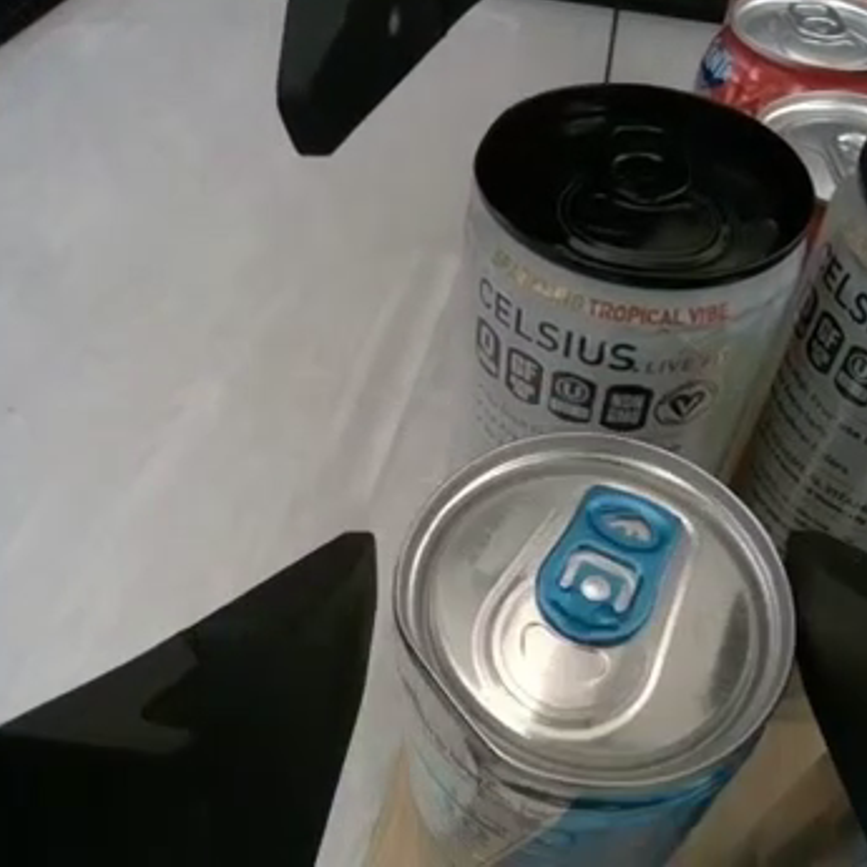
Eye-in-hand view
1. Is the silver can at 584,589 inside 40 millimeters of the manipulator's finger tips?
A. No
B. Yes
B
